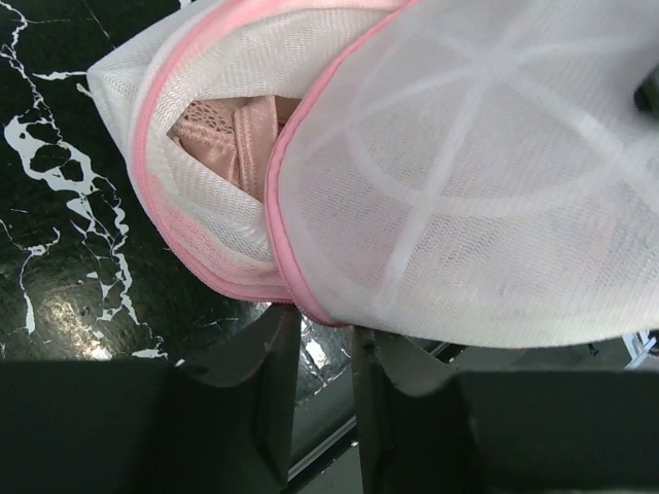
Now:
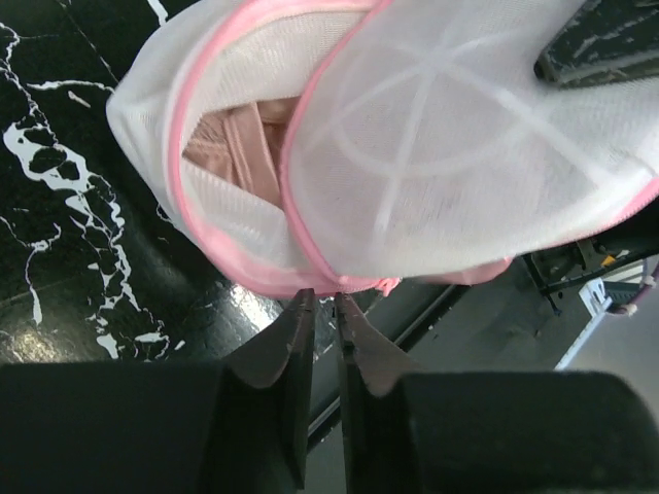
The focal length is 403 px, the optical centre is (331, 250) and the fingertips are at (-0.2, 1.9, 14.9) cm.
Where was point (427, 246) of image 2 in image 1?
[453, 305]
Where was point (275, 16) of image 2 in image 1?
[303, 5]
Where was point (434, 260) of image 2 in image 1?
[459, 326]
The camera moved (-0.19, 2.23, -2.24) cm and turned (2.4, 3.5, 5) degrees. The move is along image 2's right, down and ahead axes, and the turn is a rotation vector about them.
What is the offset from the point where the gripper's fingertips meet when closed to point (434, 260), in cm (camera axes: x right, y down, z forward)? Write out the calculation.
Same point in image 1: (459, 326)
Lens distortion: small
With the camera's turn undone = (459, 326) rotated by (-2.4, -3.5, -5) degrees = (440, 332)
Parallax in y = 332 - 260 = 72 px
Pixels from centre = 332 - 250 = 82 px
Depth = (focal length * move down - pixels from centre * move ahead) / parallax = (403 * 2.23 - 82 * (-2.24)) / 72 = (898.69 - (-183.68)) / 72 = 1082.37 / 72 = 15.0 cm
Right of the camera = (x - centre x) * depth / focal length = (434 - 331) * 15.0 / 403 = 3.8 cm
Down from the camera = (y - centre y) * depth / focal length = (260 - 250) * 15.0 / 403 = 0.4 cm
From the fingertips = (right, down, depth) - fingertips = (3.8, 0.4, 15.0) - (-0.2, 1.9, 14.9) = (4.0, -1.5, 0.1) cm
If I closed now, would that point be between the fingertips? maybe
